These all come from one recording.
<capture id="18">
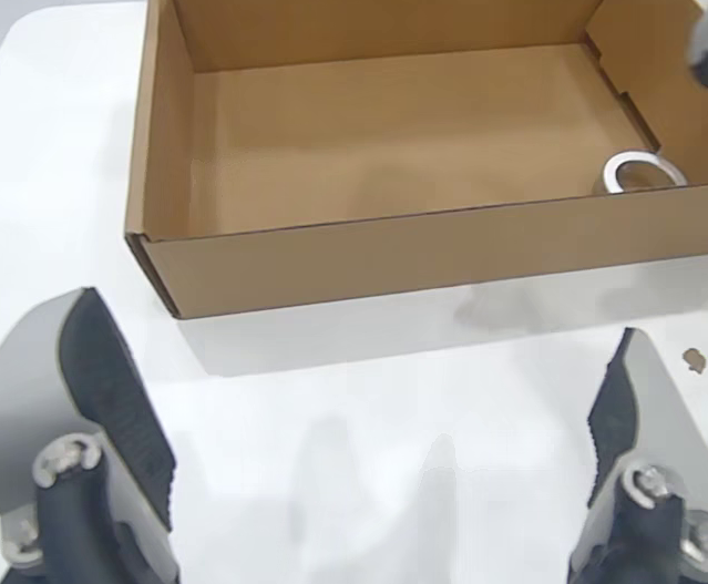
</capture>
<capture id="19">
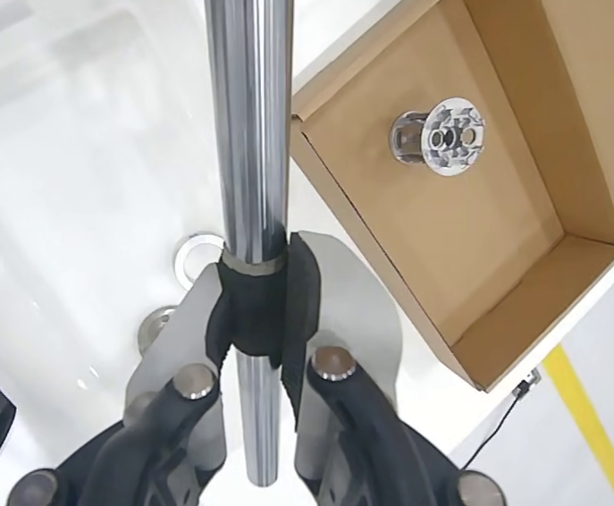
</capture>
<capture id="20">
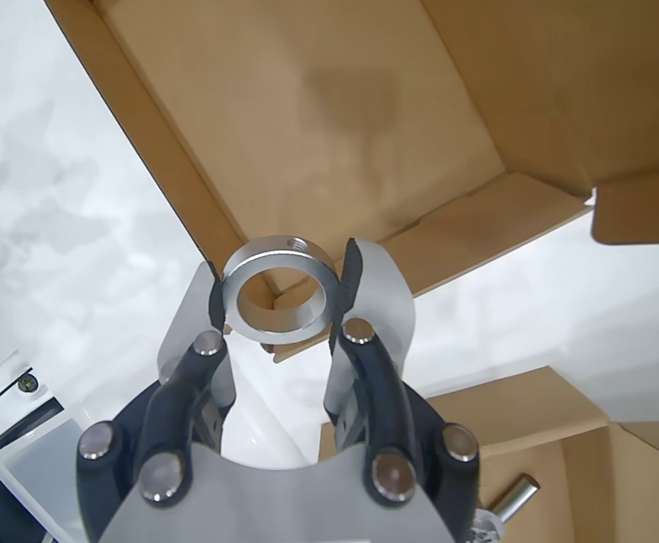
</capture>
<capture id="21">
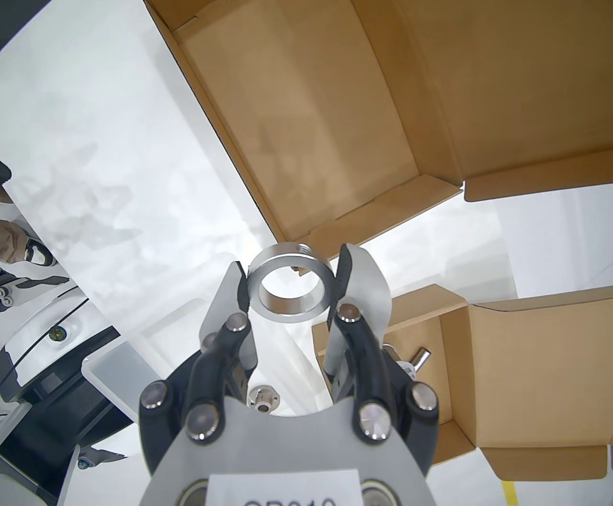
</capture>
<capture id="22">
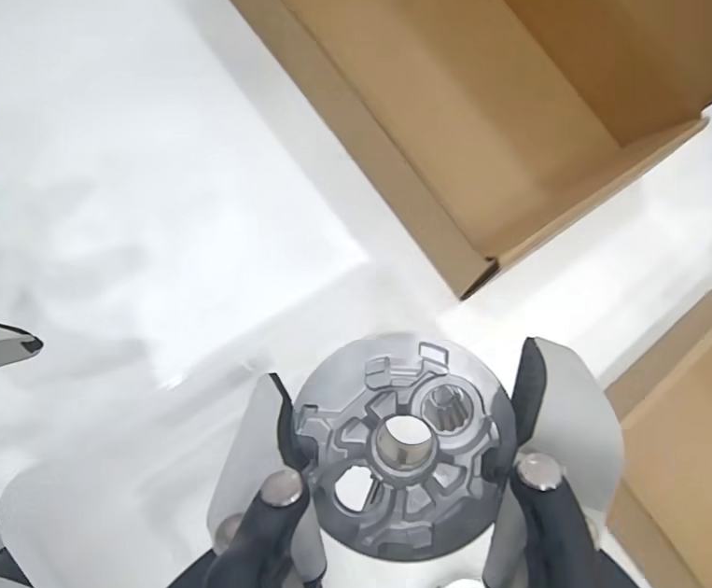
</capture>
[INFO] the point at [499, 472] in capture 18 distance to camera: 22.6 cm
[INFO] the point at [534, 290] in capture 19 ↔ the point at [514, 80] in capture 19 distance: 21.7 cm
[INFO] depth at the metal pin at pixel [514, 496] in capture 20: 31.5 cm
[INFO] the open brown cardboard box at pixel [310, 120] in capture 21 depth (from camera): 28.7 cm
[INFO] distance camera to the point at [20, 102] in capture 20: 23.5 cm
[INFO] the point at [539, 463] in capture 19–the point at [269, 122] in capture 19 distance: 203.5 cm
